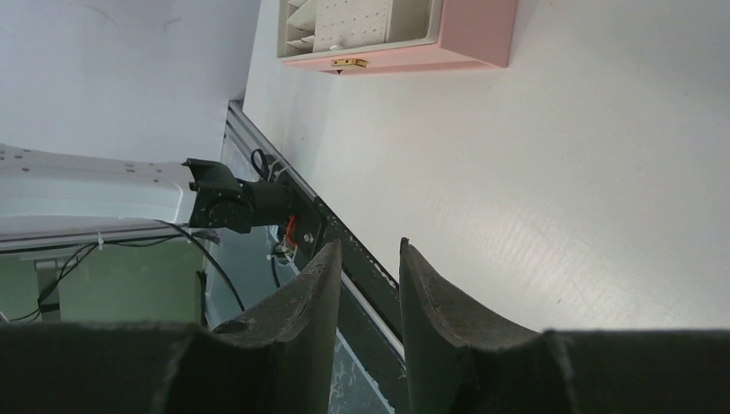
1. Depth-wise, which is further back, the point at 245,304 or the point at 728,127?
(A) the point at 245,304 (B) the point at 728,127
(A)
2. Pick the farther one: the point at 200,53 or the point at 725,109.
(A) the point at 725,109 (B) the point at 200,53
(B)
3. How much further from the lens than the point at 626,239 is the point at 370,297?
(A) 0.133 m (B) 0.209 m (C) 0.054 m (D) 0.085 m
(B)
